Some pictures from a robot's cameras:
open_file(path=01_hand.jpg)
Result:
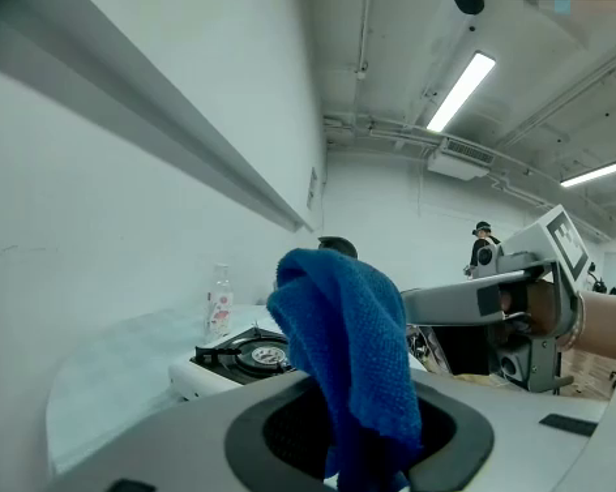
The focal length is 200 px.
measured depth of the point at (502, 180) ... 2.3 m.
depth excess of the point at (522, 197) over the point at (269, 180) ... 1.1 m.
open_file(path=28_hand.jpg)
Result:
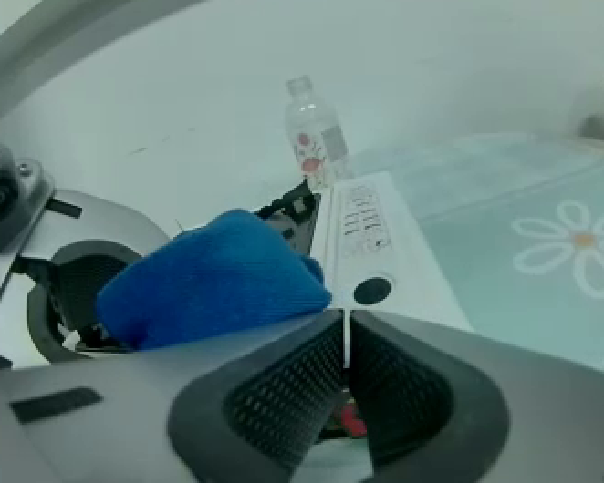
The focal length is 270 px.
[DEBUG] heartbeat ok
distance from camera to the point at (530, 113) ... 0.7 m.
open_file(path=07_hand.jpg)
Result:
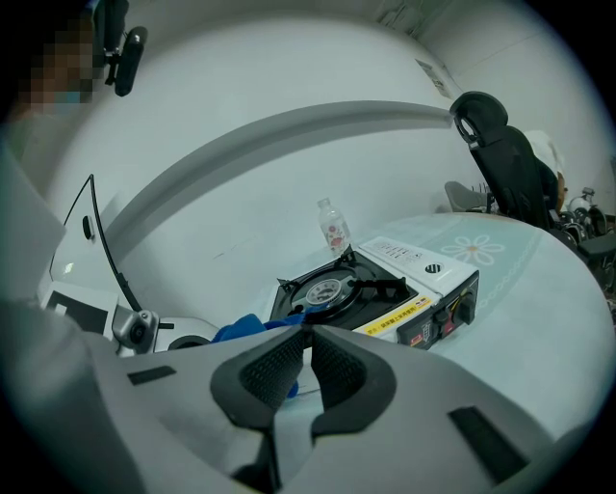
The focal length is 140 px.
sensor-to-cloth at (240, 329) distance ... 0.1 m.
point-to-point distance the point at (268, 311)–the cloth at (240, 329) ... 0.2 m.
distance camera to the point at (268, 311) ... 0.3 m.
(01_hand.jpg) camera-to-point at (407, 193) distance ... 3.1 m.
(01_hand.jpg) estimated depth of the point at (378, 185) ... 3.3 m.
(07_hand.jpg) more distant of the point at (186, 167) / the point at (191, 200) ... The point at (191, 200).
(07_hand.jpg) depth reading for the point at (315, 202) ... 0.8 m.
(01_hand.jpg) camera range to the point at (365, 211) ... 3.3 m.
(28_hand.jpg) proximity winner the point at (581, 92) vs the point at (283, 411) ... The point at (283, 411).
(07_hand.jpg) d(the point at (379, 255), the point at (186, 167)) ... 0.9 m.
